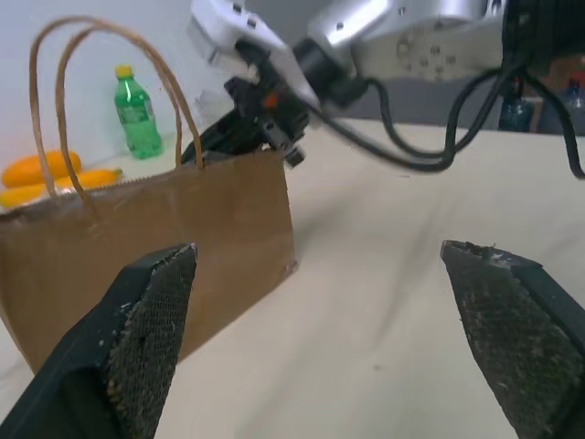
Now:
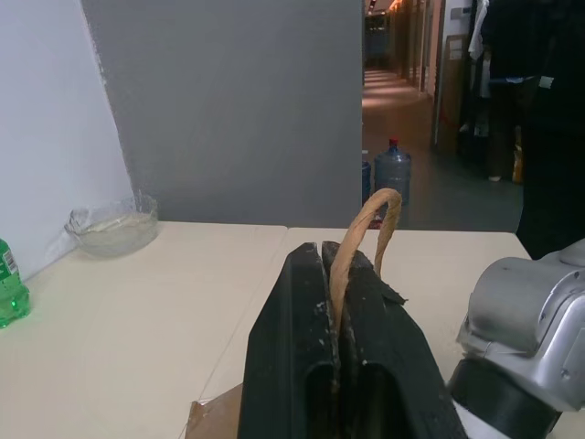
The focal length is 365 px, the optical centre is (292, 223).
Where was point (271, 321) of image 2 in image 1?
on the gripper
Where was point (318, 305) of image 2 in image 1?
on the gripper
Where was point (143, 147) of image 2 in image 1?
hidden
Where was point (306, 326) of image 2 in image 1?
on the gripper
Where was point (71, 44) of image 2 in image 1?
out of view
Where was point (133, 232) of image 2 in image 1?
hidden
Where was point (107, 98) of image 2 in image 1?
out of view
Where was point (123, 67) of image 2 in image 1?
out of view
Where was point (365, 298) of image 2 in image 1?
on the gripper
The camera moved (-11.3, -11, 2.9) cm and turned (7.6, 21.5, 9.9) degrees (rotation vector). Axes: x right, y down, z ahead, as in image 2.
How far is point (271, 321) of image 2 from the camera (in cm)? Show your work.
Same point in image 1: it moves with the camera, so can't triangulate
Depth ≈ 6.6 cm
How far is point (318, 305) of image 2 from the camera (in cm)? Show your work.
Same point in image 1: it moves with the camera, so can't triangulate
Depth ≈ 6.5 cm
